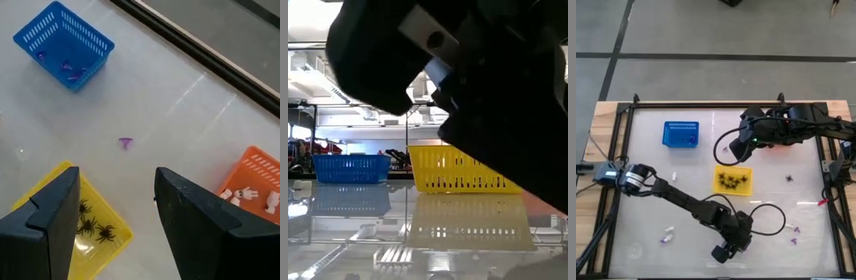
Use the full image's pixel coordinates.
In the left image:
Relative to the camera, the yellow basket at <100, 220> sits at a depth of 15.9 in.
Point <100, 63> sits 17.1 in from the camera.
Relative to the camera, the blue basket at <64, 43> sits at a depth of 19.1 in.
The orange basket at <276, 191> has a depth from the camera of 17.9 in.
